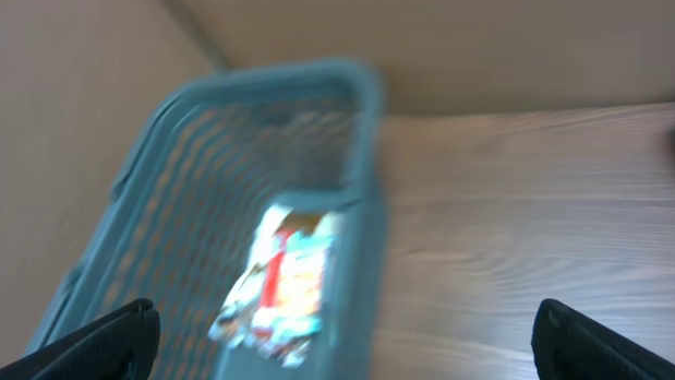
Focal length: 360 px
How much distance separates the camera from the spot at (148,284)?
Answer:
I'd say 44.1 cm.
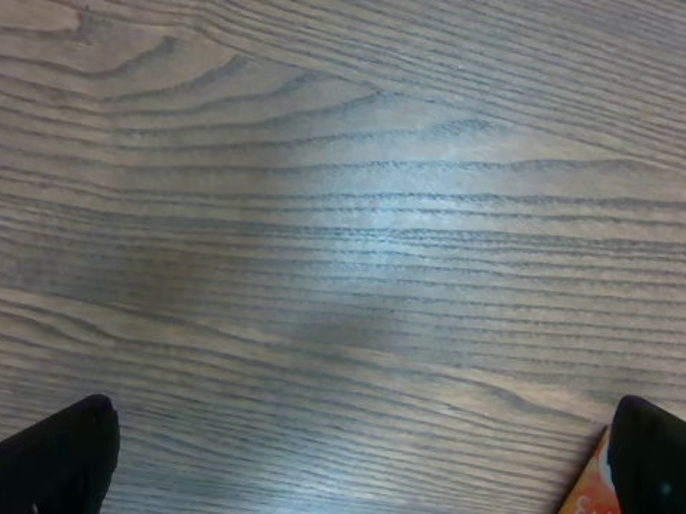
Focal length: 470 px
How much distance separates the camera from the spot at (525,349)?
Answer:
I'd say 22.8 cm.
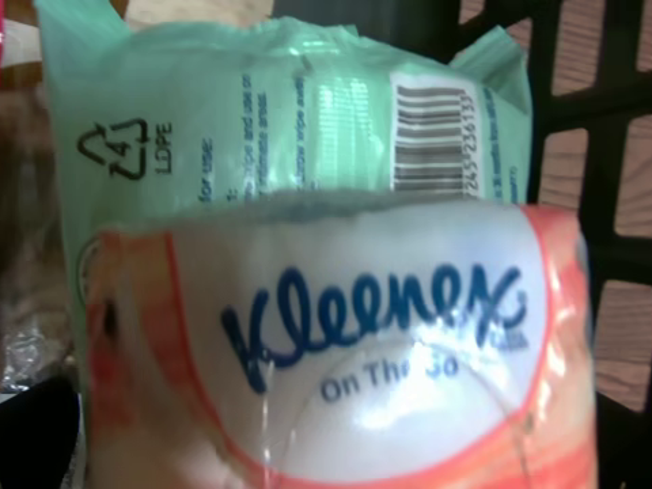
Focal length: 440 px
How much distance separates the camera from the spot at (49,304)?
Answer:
I'd say 12.7 cm.
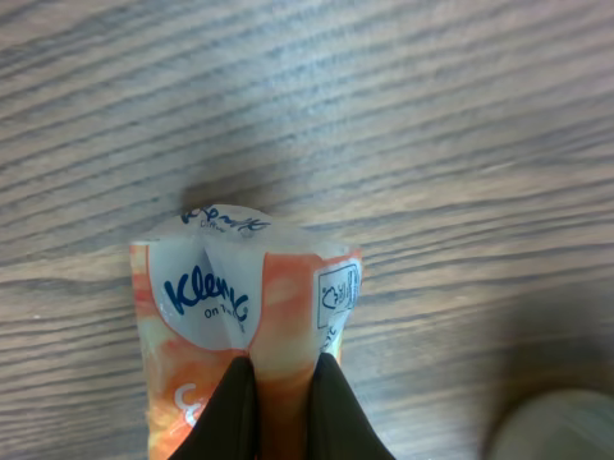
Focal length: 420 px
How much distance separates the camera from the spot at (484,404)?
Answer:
I'd say 17.8 cm.
